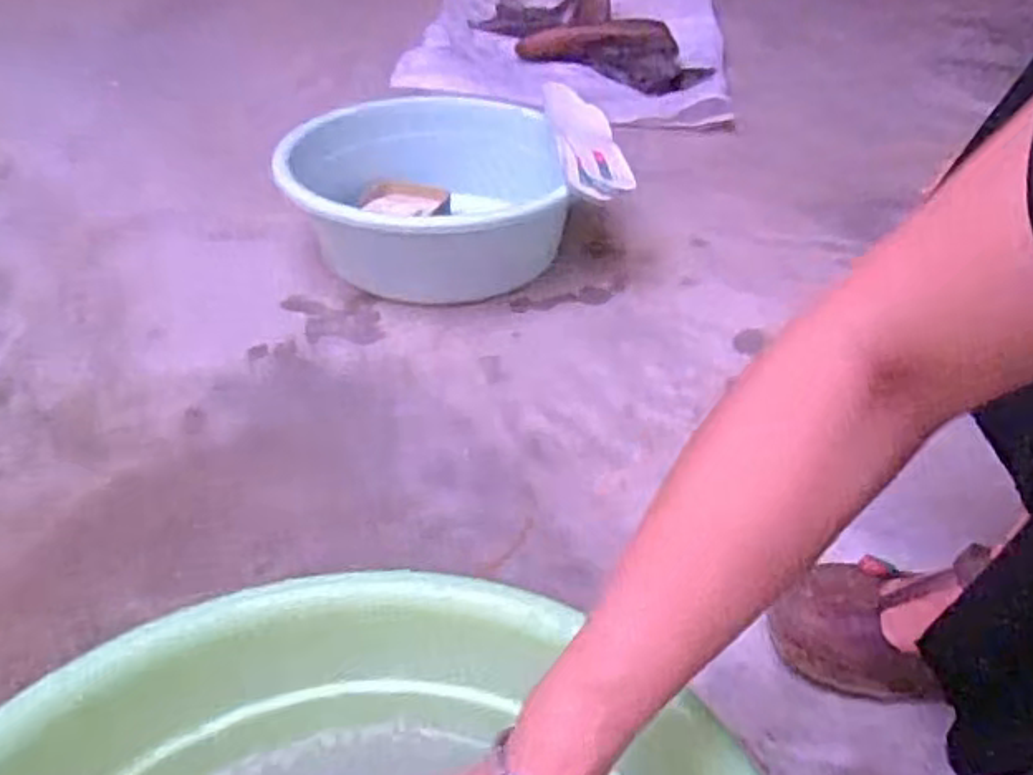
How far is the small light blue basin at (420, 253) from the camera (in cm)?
103.0
